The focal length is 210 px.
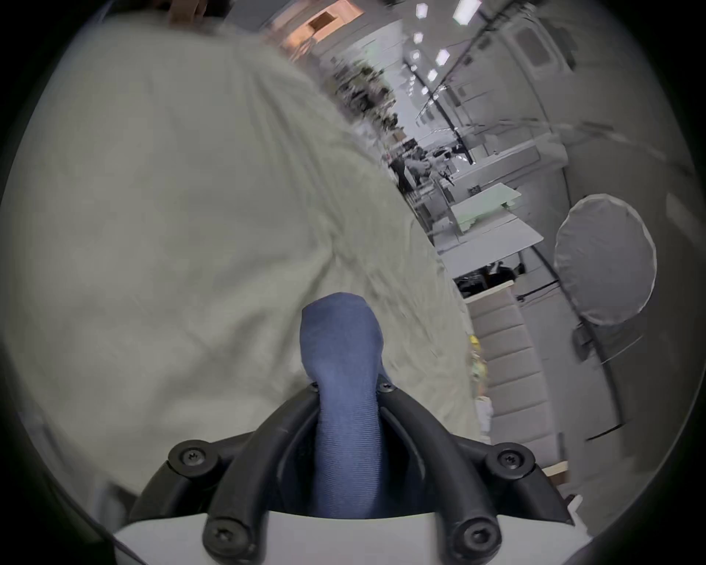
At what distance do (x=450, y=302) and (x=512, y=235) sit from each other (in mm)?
2681

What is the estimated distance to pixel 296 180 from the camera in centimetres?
28.9

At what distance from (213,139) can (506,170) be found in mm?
6850

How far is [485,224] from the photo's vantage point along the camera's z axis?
131.04 inches

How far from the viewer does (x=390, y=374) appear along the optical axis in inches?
11.86

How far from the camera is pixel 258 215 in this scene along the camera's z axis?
208 mm

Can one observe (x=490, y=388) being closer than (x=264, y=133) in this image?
No

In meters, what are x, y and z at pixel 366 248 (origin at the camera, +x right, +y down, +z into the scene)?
(0.026, -0.068, 0.400)

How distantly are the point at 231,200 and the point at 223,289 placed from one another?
9.8 centimetres

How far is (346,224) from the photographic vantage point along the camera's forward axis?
14.52 inches

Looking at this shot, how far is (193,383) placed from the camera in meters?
0.108

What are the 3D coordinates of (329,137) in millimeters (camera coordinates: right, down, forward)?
(-66, -411, 494)

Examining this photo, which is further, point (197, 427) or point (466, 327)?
point (466, 327)

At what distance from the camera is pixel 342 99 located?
12.592 feet

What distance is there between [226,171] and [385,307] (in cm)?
32.0

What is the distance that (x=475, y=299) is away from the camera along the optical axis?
1284mm

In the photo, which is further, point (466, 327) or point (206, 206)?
point (466, 327)
